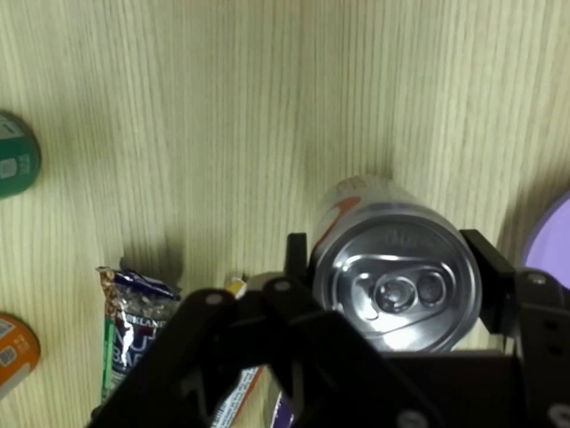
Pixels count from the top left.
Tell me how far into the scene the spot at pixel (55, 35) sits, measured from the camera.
Looks like 26.6 cm.
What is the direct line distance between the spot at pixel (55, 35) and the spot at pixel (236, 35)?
The distance is about 10.9 cm.
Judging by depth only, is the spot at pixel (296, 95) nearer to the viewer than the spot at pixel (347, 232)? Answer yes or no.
no
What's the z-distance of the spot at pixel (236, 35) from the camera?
Roughly 25.2 cm from the viewpoint.
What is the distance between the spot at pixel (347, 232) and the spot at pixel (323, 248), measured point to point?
I'd say 1.0 cm.
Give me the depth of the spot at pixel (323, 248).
Roughly 14.5 cm from the viewpoint.
